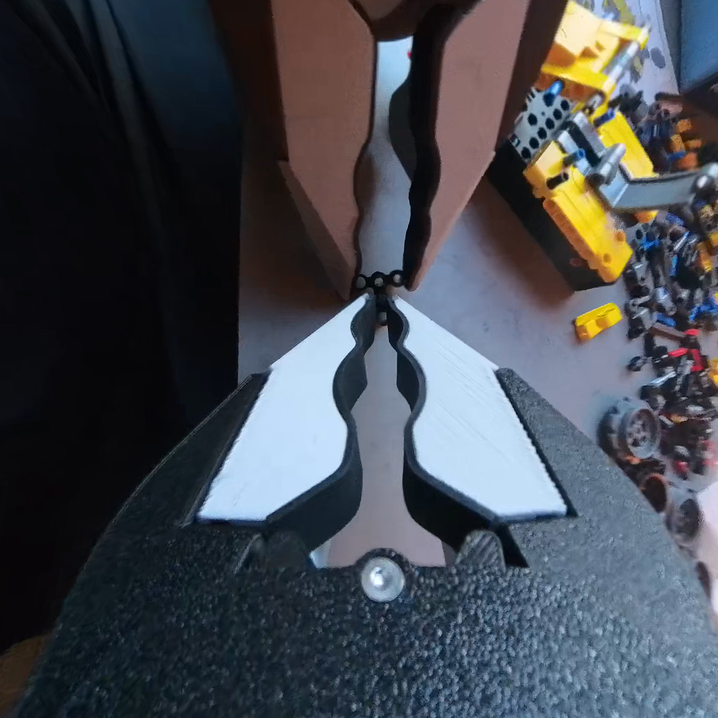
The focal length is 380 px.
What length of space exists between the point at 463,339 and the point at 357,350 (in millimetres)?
98

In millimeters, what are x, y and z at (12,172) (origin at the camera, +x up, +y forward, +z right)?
(60, 125, -110)

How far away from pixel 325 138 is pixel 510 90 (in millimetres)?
60

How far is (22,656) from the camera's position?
0.710 m

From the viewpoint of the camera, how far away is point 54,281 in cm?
14.2

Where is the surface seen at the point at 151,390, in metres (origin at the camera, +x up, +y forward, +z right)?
(-0.015, 0.203, -0.106)

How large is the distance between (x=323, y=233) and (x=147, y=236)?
0.124 m

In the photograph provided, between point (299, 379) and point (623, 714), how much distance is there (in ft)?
0.253

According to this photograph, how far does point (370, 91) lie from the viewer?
10.0cm

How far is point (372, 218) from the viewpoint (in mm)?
169

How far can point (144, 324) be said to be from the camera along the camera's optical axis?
0.650 ft

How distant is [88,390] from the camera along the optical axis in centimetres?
17.1

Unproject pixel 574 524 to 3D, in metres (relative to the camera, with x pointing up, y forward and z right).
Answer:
(-0.027, 0.062, 0.036)

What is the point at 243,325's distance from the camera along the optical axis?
15.1 cm

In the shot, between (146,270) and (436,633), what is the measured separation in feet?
0.685

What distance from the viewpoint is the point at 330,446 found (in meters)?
0.078

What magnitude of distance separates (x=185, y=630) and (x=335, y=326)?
0.081 meters

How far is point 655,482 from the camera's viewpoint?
213mm
